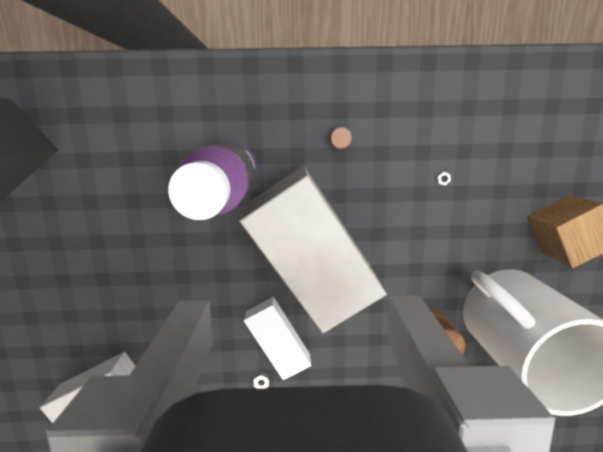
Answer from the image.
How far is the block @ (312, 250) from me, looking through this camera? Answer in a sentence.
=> From the lens, the block @ (312, 250) is about 266 mm away.
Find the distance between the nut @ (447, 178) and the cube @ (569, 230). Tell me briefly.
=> Straight-line distance, the nut @ (447, 178) to the cube @ (569, 230): 102 mm.
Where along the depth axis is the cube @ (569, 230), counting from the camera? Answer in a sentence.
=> The cube @ (569, 230) appears at a camera distance of 303 mm.
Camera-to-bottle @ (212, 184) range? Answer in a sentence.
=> The estimated depth of the bottle @ (212, 184) from the camera is 200 mm.
